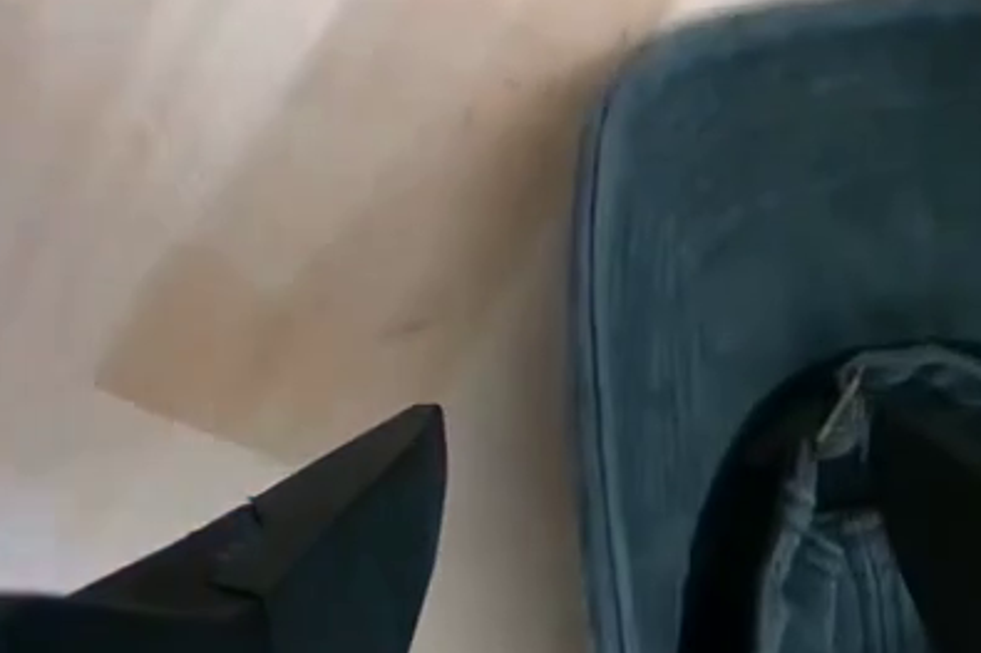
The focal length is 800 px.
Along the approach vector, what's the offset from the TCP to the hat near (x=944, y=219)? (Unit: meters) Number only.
0.065
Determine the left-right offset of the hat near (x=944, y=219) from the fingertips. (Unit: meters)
right 0.066
